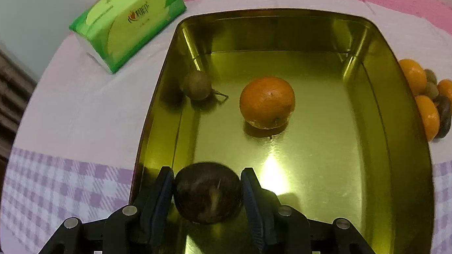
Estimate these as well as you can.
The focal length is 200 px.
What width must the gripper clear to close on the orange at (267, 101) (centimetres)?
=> 3.6 centimetres
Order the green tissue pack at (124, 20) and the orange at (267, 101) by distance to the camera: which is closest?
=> the orange
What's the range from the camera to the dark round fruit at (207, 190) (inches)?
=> 3.9 inches
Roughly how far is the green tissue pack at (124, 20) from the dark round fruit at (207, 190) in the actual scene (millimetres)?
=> 192 millimetres
